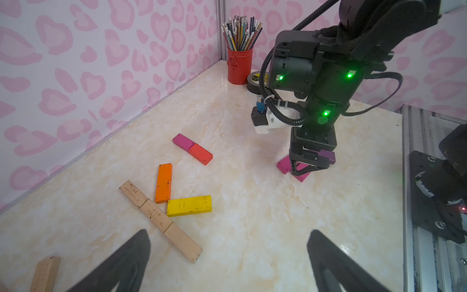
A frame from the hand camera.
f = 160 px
(1) What direction, left or right, puts the gripper in line with the orange block at x=164, y=175?
Solution: Confirmed: left.
(2) do i go right to grab the yellow block at x=197, y=205?
Solution: no
(3) How far should the hand move laterally to line up with the purple block at x=180, y=140?
Solution: 13.1 cm left.
(4) How far should the end effector advance along its axis to be level with the orange block at x=164, y=175?
Solution: That'd be 24.9 cm.
